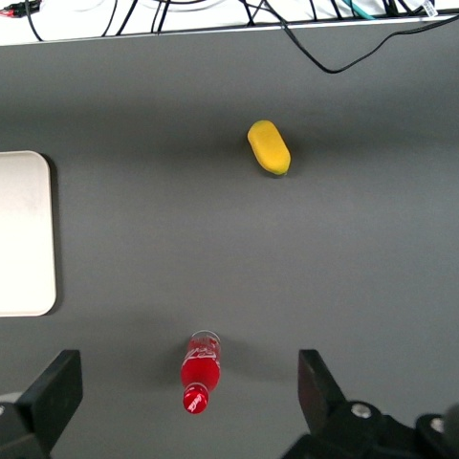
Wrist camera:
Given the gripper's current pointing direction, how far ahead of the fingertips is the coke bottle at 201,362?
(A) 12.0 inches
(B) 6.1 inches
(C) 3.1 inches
A
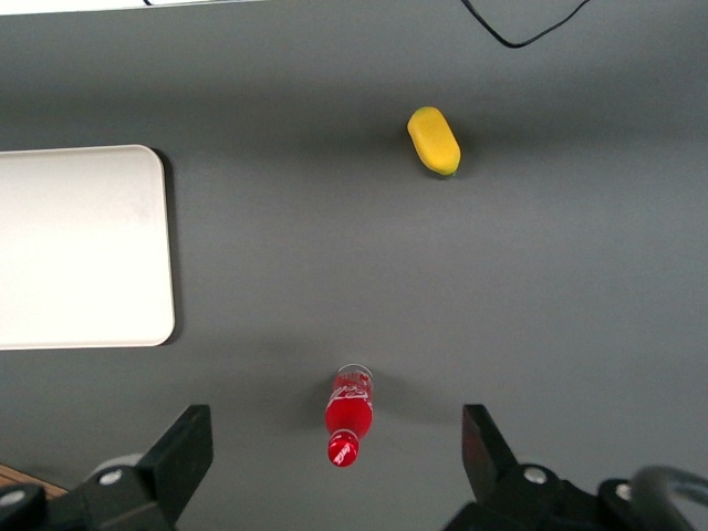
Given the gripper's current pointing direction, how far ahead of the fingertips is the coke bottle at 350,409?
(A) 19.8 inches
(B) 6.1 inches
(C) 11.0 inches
C
